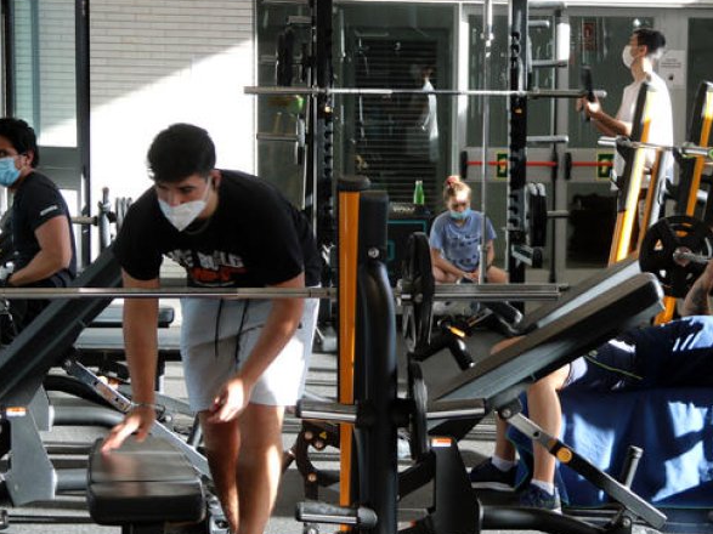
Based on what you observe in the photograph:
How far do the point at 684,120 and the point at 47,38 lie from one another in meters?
4.46

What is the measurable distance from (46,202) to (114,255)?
1360 millimetres

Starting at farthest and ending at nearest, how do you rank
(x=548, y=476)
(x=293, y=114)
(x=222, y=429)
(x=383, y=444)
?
1. (x=293, y=114)
2. (x=548, y=476)
3. (x=222, y=429)
4. (x=383, y=444)

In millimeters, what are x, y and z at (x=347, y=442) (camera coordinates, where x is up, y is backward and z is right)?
(-413, -3664, -20)

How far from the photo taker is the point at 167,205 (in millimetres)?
3637

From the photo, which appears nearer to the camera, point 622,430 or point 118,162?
point 622,430

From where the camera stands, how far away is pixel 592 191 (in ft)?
35.5

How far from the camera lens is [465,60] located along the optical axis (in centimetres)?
1089

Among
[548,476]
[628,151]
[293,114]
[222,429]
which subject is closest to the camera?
[222,429]

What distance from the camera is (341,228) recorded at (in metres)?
3.26

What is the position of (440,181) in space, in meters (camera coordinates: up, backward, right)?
(0.60, -10.86, 0.59)

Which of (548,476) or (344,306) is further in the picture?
(548,476)

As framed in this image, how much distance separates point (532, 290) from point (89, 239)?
282 inches

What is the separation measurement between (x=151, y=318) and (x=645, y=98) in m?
3.02

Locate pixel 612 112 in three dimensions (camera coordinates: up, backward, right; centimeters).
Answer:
(111, -1103, 183)

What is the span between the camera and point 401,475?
4.28m

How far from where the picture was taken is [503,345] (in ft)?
12.9

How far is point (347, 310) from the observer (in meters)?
3.46

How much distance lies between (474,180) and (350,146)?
2.95 ft

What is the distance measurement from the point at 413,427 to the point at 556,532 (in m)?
1.18

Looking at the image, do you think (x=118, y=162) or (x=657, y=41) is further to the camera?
(x=118, y=162)

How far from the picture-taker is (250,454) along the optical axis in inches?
154

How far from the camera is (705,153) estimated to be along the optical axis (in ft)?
19.4
